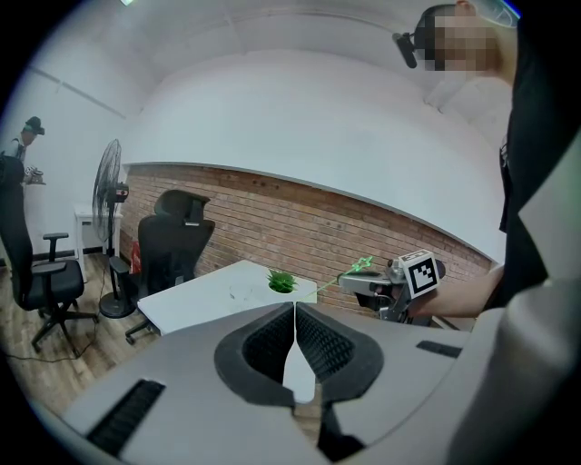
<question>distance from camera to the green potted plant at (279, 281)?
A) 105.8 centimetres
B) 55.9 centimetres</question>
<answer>B) 55.9 centimetres</answer>
